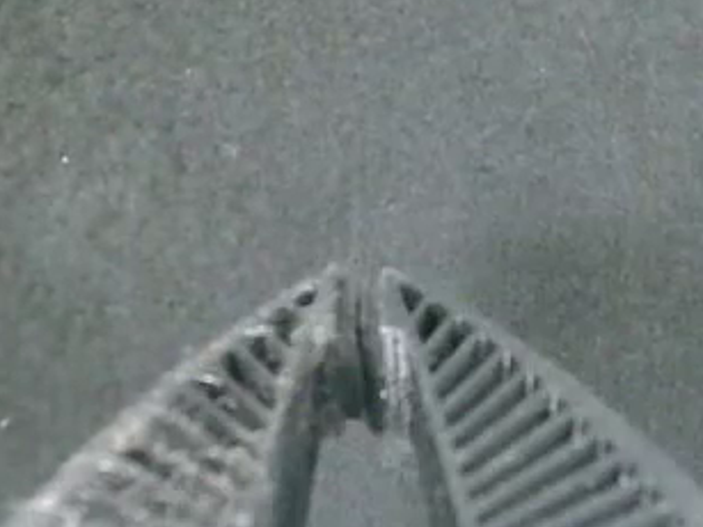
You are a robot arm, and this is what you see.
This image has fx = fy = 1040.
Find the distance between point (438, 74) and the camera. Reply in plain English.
7.5 inches from the camera.

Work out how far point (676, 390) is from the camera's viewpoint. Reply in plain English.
6.9 inches from the camera.

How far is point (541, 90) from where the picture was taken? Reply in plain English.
The depth is 7.5 inches.

